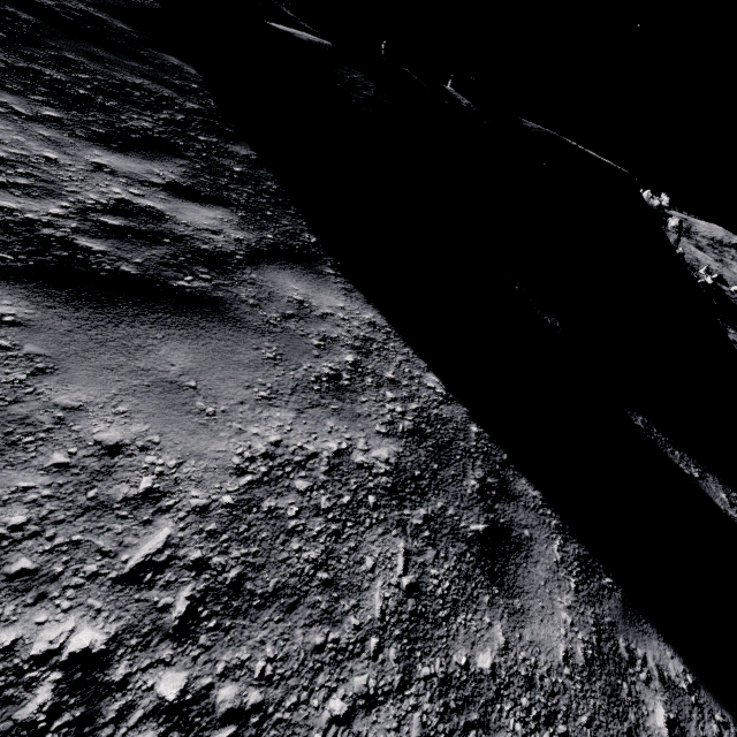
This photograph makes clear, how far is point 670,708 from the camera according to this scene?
1910mm

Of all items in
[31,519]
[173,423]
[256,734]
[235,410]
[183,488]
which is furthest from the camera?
[235,410]

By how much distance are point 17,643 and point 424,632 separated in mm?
1431

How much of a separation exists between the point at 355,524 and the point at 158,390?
1.22 meters

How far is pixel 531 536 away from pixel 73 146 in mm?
4974

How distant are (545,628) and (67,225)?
3847mm

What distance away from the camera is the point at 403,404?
8.95 feet

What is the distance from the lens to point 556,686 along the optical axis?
5.64ft

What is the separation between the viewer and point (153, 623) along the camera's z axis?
1245mm

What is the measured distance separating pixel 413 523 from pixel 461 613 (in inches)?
17.9

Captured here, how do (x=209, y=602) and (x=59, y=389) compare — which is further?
(x=59, y=389)

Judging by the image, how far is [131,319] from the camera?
217 cm

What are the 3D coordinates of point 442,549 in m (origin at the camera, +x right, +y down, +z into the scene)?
(0.40, 0.97, 1.97)

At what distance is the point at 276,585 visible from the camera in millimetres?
1495

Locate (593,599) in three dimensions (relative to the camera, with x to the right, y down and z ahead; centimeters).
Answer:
(135, 138, 221)

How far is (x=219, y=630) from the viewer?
131 centimetres

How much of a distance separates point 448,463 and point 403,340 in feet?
4.42

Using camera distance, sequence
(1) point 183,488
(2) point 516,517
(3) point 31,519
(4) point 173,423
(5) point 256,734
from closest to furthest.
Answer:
(5) point 256,734 < (3) point 31,519 < (1) point 183,488 < (4) point 173,423 < (2) point 516,517

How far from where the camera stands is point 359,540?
5.90 feet

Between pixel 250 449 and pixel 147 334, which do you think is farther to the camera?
pixel 147 334

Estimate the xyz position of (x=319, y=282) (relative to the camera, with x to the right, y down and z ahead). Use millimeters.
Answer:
(-473, -829, 3561)

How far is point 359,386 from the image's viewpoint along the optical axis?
2658 millimetres

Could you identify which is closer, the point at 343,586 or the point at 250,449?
the point at 343,586
